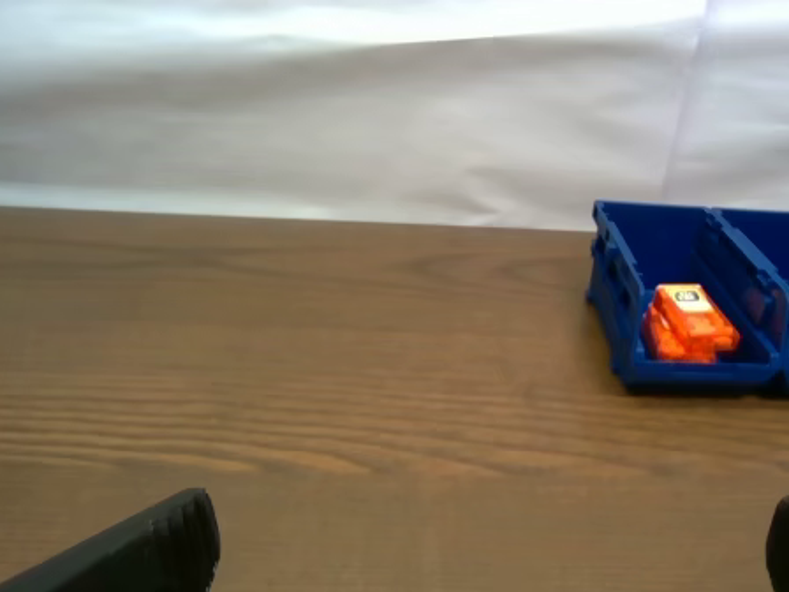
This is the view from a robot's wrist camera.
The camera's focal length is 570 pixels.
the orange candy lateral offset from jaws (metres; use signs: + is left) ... -0.122
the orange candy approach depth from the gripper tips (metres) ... 0.272
